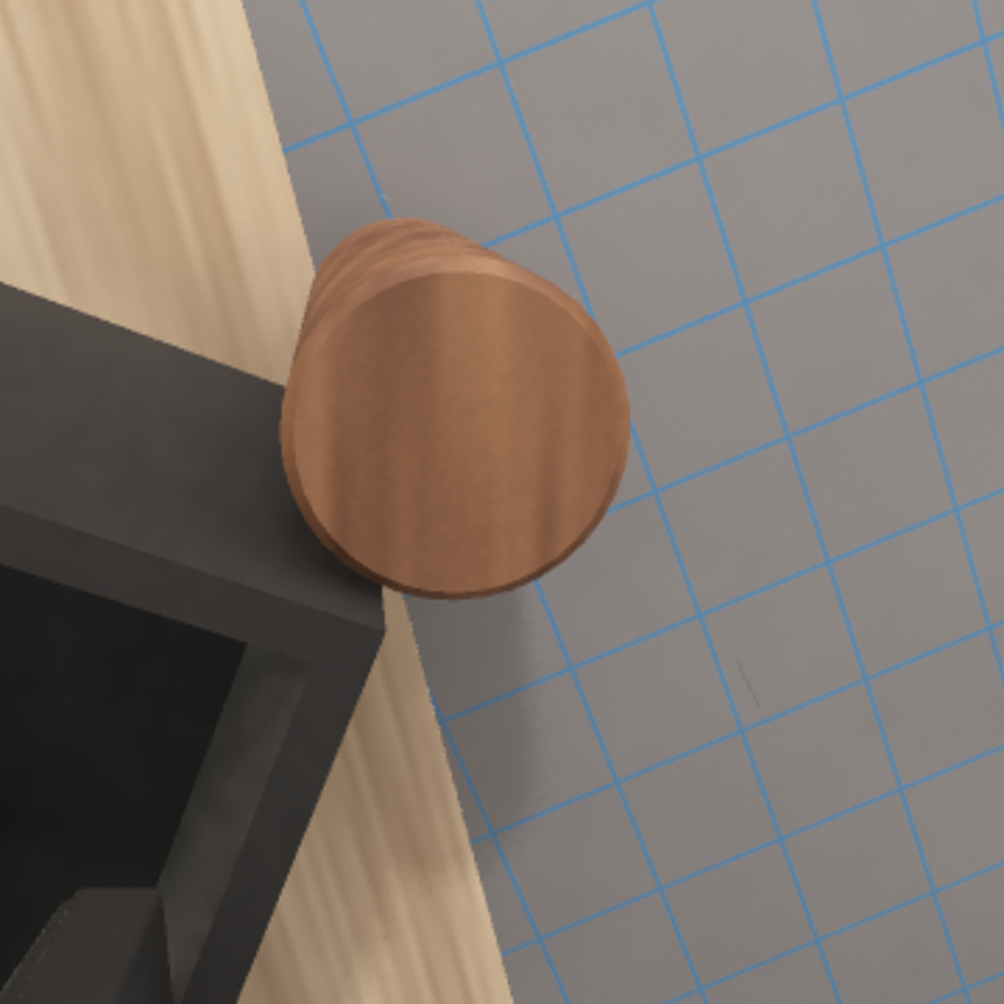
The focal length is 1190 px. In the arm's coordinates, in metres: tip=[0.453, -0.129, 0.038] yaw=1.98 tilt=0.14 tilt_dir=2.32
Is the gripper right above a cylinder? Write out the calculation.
Cylinder: at (450, 414)
Where the gripper would land: (486, 589)
Error right in the image: about -0.013 m
Error up in the image: about 0.046 m
Image right, in the arm's axes = (cos(yaw), sin(yaw)) = (cos(1.98), sin(1.98)) = (-0.398, 0.917)
Image up, in the arm's axes = (-sin(yaw), cos(yaw)) = (-0.917, -0.398)
Move = error right * image right + error up * image up = -0.013 * (-0.398, 0.917) + 0.046 * (-0.917, -0.398) = (-0.037, -0.030) m
New position = tip + move = (0.453, -0.129) + (-0.037, -0.030) = (0.416, -0.159) m
Length of the move = sqrt((-0.037)^2 + (-0.030)^2) = 0.048 m
Lined up (within 0.02 m)? 0.048 >= 0.02, so no
